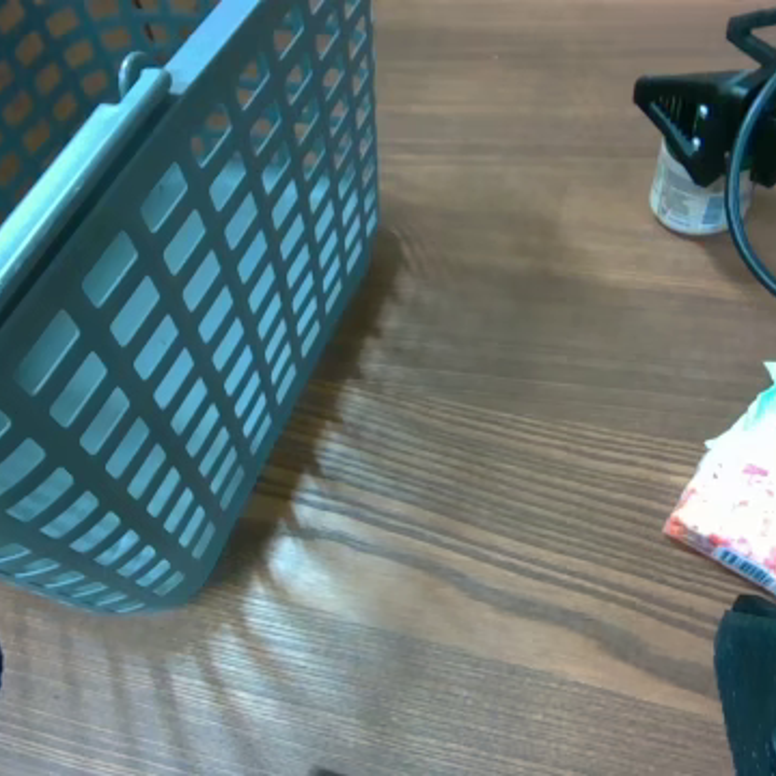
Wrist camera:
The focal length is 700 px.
**Could you tell me the side and height adjustment to line the gripper up with the basket at (x=50, y=195), in mm? A rough figure will do. Spell it out.**
eighty-four millimetres to the left; thirty-seven millimetres up

**How much does the wrist need to advance for the fingertips to be even with the basket at (x=50, y=195), in mm? A rough figure will do. Spell it out.**
one hundred twenty-one millimetres

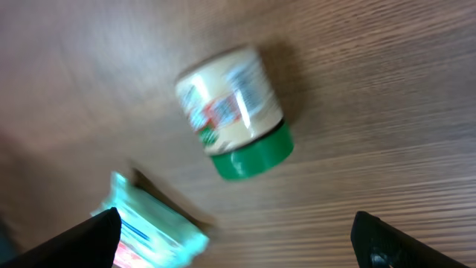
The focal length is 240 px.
**Could you tell me the side and height adjustment to line the gripper up with the green-lidded jar at (x=225, y=94), in mm? A rough figure will do. Spell it out.**
seven millimetres to the left; twenty-nine millimetres up

**How much does the wrist need to advance for the fingertips to be even with the green-lidded jar at (x=225, y=94), in mm? A rough figure will do. Spell it out.**
eighty millimetres

